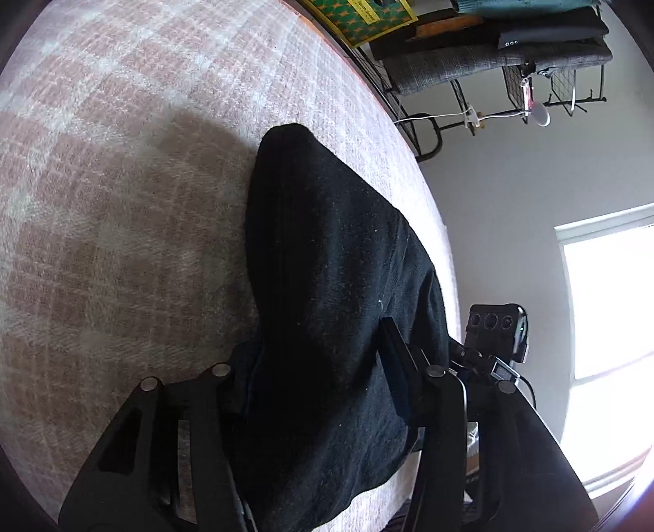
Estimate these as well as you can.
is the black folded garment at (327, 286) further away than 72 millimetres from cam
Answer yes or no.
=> Yes
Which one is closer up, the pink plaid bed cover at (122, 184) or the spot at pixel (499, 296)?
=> The pink plaid bed cover at (122, 184)
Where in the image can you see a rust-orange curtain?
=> Not in this picture
